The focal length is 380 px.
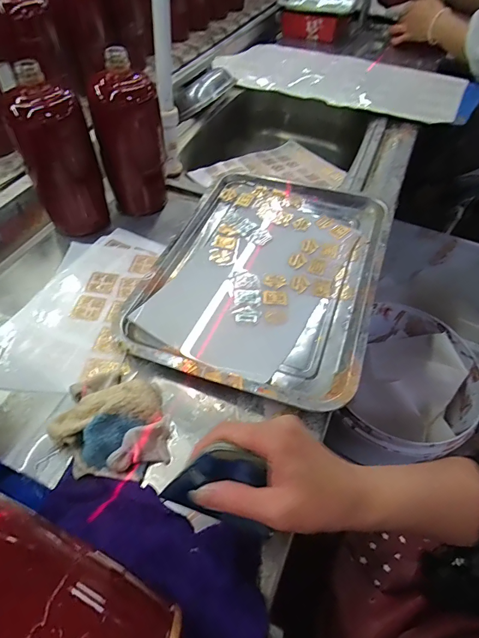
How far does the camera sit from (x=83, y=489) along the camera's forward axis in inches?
12.11

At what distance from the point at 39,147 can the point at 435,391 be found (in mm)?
817

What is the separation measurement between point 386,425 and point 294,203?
23.03 inches

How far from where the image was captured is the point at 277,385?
373mm

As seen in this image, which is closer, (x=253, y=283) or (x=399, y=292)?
(x=253, y=283)

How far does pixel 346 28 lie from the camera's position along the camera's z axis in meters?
1.10

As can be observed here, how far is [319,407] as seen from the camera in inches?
13.31

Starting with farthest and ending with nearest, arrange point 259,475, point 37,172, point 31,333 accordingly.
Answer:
1. point 37,172
2. point 31,333
3. point 259,475

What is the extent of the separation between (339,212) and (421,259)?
868 mm

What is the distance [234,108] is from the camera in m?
0.84

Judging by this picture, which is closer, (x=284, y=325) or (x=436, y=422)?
(x=284, y=325)

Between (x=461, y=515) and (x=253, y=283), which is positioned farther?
(x=253, y=283)

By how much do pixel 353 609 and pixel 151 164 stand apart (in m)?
0.55

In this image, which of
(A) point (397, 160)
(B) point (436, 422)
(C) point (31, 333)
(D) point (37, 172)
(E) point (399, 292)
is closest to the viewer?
(C) point (31, 333)

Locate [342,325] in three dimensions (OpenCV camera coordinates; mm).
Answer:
(113, 7, 418)

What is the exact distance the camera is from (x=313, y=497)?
233 mm

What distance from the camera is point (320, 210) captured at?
1.801 ft

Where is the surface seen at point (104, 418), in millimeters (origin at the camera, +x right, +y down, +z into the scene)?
(-112, 83, 315)

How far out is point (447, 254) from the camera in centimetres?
128.6

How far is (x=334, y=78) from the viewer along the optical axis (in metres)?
0.92

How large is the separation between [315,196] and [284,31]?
795mm

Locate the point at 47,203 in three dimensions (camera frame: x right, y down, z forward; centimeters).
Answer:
(-24.4, -14.8, 48.4)

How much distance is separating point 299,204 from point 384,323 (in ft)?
1.67
